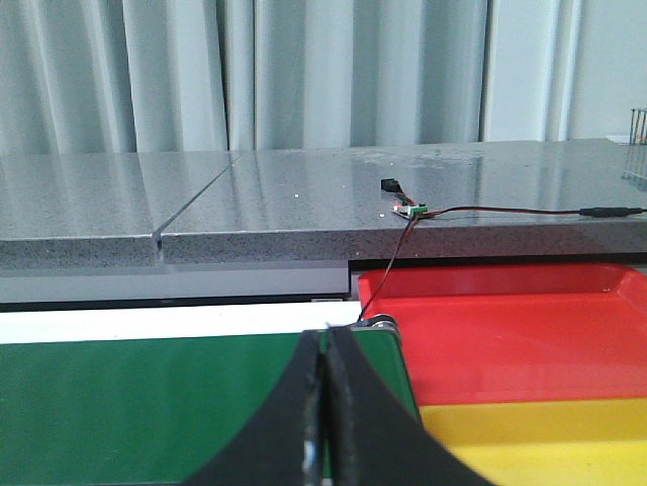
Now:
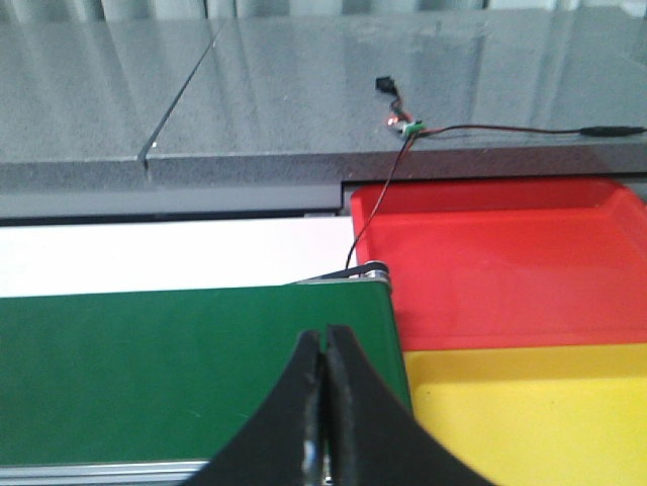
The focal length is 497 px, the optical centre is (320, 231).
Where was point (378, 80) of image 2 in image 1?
[383, 181]
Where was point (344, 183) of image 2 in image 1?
[351, 264]
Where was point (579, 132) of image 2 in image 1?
[580, 212]
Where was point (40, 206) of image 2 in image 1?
[51, 287]
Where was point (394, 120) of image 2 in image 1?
[399, 206]
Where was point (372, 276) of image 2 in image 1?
[380, 326]
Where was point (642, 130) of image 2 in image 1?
[640, 210]
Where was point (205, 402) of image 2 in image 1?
[196, 434]
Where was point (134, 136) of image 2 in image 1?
[150, 221]
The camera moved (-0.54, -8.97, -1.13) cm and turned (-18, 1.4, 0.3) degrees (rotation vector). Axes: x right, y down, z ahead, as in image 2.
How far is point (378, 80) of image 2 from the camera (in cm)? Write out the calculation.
Same point in image 1: (383, 181)
Lens distortion: small
Corrected for the turn = (383, 181) rotated by (18, -1.4, -0.3) degrees = (375, 12)
Disparity in y = 12 - 80 = -68 px
Pixels from centre = 12 - 231 = -219 px
Depth = (focal length * move down - pixels from centre * move ahead) / disparity = (497 * (-8.97) - (-219) * (-1.13)) / (-68) = (-4458.09 - 247.47) / (-68) = -4705.56 / (-68) = 69.2 cm
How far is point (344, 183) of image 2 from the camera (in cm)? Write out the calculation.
Same point in image 1: (351, 264)
Lens distortion: small
Corrected for the turn = (351, 264) rotated by (18, -1.4, -0.3) degrees = (339, 105)
Disparity in y = 105 - 183 = -78 px
Pixels from centre = 105 - 231 = -126 px
Depth = (focal length * move down - pixels from centre * move ahead) / disparity = (497 * (-8.97) - (-126) * (-1.13)) / (-78) = (-4458.09 - 142.38) / (-78) = -4600.47 / (-78) = 59.0 cm
